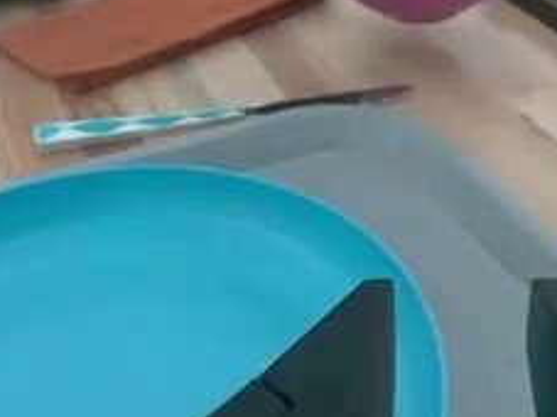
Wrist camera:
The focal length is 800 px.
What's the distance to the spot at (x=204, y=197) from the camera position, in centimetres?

39.3 cm

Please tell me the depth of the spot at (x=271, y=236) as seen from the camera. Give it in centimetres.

38.0 cm

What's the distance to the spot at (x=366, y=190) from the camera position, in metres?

0.435 m

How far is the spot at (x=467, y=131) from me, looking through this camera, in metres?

0.480 m

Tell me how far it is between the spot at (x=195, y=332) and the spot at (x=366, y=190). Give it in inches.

5.3 in

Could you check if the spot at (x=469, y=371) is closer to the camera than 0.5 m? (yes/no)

Yes

